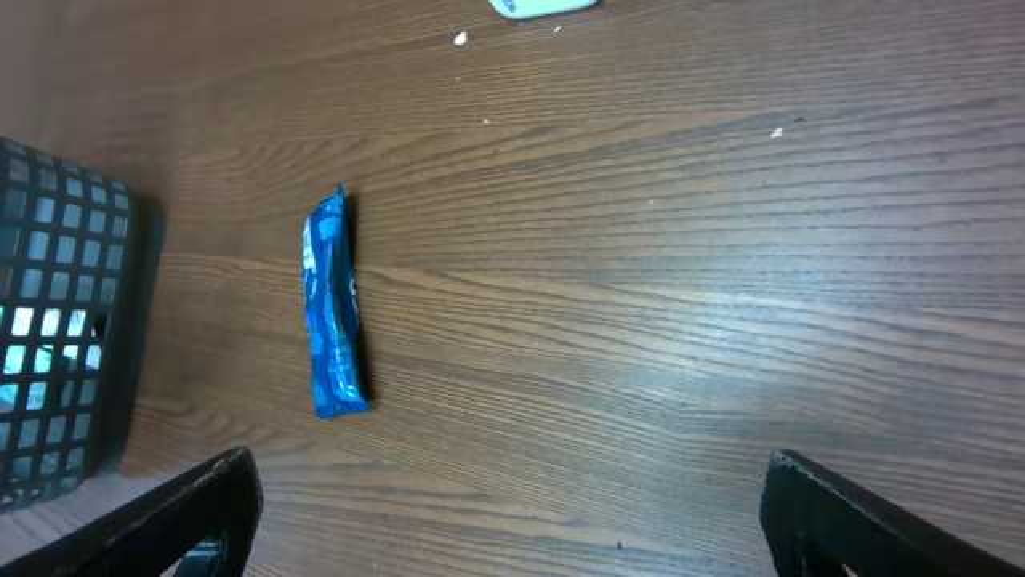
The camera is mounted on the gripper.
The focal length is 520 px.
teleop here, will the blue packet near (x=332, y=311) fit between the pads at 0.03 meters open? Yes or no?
No.
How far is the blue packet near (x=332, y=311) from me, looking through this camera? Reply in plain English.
The camera is separated from the blue packet near (x=332, y=311) by 430 millimeters.
